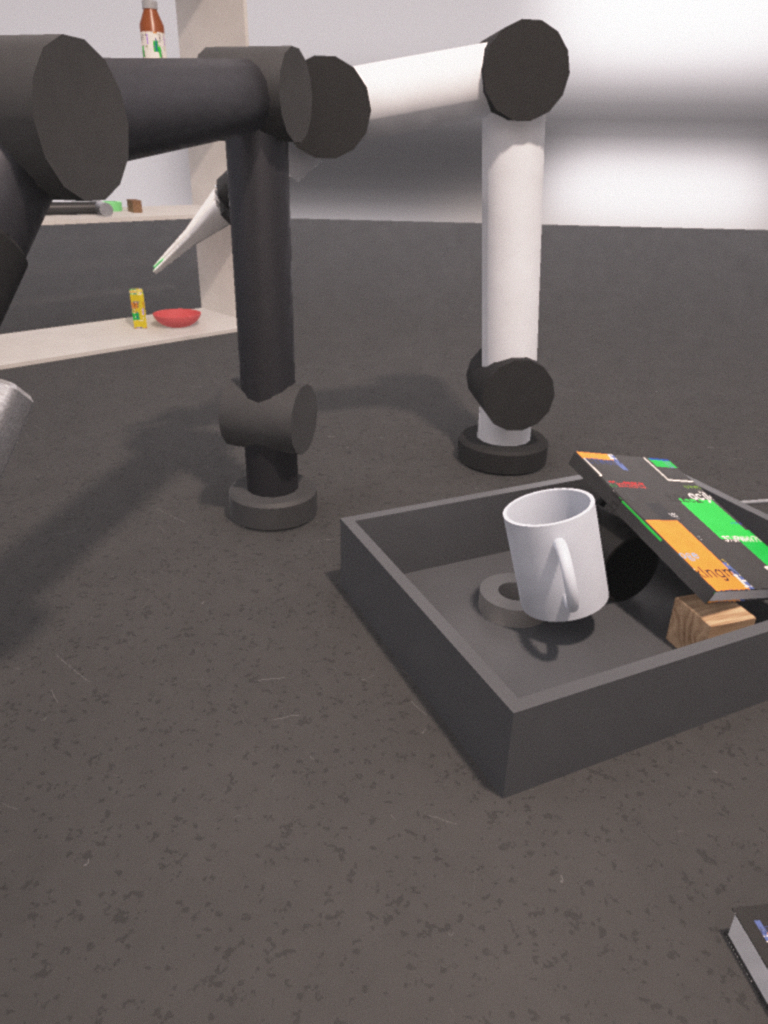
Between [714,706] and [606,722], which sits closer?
[606,722]

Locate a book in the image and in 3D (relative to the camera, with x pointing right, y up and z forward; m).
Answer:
[681, 525], at (0.274, -0.012, 0.679)

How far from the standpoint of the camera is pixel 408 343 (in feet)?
5.556

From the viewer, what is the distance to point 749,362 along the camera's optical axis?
1.600 metres

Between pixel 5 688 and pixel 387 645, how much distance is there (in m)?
0.315

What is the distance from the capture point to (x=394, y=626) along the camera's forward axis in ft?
2.068

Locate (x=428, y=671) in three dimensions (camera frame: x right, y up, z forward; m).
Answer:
(0.035, -0.126, 0.580)

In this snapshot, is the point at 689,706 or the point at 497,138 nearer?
the point at 689,706

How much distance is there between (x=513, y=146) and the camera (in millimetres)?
847

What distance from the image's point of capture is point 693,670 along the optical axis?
535 millimetres

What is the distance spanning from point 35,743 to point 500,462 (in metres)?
0.658

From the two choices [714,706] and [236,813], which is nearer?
[236,813]

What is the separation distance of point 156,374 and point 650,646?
3.577 ft

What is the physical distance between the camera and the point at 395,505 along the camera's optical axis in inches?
36.01

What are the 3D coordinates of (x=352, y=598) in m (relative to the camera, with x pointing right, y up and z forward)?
(-0.031, -0.085, 0.719)

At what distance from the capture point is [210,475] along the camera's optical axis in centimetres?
98.7

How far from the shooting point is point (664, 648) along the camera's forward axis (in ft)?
2.146

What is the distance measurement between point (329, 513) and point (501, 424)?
0.267 meters
